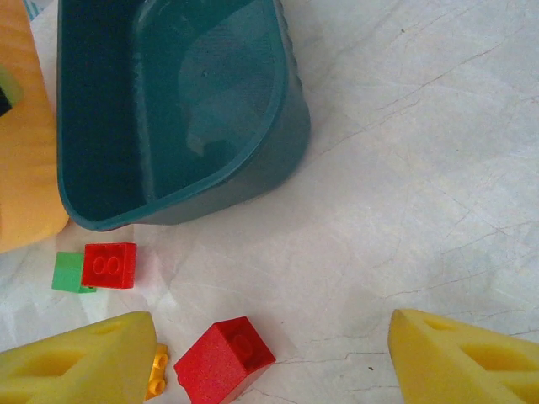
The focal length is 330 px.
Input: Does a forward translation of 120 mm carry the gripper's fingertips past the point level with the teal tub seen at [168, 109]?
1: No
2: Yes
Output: 1
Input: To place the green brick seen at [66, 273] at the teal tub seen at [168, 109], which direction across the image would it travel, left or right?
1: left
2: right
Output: 2
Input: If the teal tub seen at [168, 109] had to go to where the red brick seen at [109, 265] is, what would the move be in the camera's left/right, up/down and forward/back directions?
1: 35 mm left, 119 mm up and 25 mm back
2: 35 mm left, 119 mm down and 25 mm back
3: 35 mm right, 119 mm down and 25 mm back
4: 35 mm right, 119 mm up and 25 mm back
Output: 2
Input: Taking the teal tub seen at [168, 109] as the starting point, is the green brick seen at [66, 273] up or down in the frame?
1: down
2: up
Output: 1
